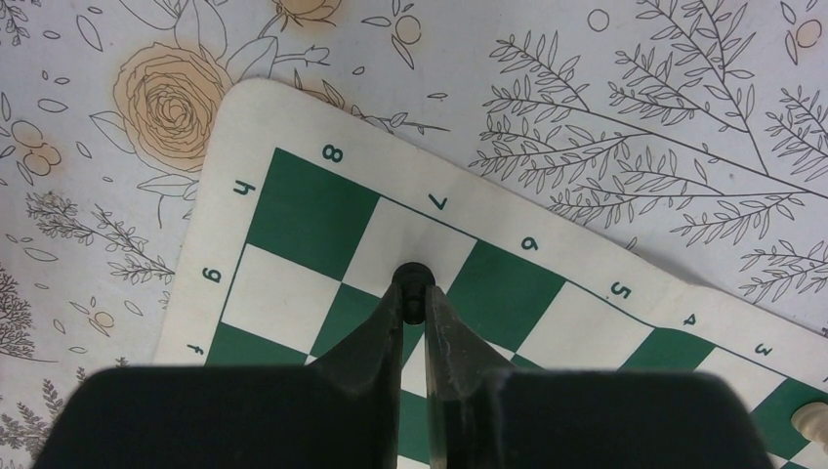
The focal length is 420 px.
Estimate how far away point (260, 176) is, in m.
0.140
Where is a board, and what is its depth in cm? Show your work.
Position in the image: (311, 207)
Edges: (193, 218), (776, 316)
Apparent size = √((776 - 193)² + (316 - 218)²) = 591 px
Physical size ≈ 22.0 cm
Depth = focal length · physical size / apparent size = 420 · 22.0 / 591 = 15.6 cm
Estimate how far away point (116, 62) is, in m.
0.127
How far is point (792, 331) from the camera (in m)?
0.164
